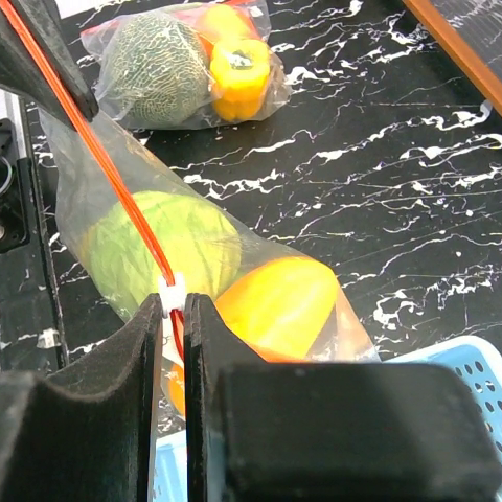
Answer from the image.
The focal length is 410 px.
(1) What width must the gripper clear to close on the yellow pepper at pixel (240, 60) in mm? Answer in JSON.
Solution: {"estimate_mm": 58}
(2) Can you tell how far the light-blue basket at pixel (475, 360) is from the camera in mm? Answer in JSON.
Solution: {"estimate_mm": 305}
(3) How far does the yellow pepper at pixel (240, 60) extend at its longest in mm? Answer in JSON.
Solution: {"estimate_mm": 84}
